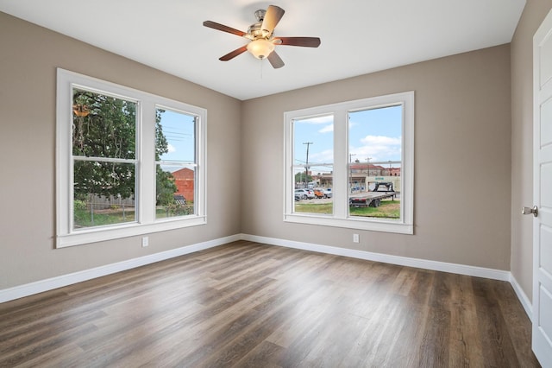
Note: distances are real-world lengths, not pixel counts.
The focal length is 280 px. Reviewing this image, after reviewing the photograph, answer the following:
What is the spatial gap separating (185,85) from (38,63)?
1.93 meters

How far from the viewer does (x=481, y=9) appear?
2.66 metres

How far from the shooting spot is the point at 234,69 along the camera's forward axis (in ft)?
13.4

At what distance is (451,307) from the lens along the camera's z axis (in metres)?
2.67

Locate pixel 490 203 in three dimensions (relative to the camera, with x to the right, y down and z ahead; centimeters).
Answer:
(265, 24, 340)

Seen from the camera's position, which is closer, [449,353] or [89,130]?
[449,353]

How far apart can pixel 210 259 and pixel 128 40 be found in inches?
123

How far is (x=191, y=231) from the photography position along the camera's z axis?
4672 millimetres

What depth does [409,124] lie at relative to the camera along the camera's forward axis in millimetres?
3941

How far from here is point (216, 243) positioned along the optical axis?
5.14 m

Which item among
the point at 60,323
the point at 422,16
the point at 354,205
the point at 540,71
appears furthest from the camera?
the point at 354,205

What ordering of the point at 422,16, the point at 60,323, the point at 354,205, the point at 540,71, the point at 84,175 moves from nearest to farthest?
the point at 540,71 < the point at 60,323 < the point at 422,16 < the point at 84,175 < the point at 354,205

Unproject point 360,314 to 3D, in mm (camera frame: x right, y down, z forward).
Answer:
(779, 1199, 2523)

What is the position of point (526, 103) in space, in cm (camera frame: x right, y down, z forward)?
(241, -78, 264)

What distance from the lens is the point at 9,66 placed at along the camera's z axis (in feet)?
9.08

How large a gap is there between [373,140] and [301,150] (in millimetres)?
1322

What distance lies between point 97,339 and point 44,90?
2.66 m

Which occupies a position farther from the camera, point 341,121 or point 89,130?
point 341,121

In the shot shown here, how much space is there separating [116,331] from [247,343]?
1081 millimetres

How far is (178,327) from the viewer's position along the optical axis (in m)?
2.28

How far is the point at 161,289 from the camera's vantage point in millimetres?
3066

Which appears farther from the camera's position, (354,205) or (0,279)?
(354,205)

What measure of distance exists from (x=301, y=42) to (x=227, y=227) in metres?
3.68
